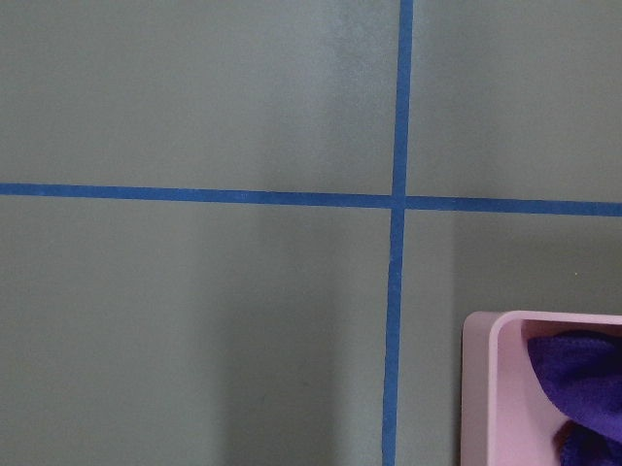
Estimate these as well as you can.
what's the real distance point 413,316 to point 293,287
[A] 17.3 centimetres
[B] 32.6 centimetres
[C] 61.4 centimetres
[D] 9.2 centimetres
D

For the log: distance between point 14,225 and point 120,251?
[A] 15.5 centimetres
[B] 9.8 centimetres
B

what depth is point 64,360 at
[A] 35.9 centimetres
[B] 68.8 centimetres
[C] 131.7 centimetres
A

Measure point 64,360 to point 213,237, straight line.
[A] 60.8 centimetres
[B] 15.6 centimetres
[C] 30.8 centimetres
B

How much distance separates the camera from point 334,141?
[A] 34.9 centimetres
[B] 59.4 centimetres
A

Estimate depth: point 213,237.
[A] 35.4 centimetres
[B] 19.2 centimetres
A

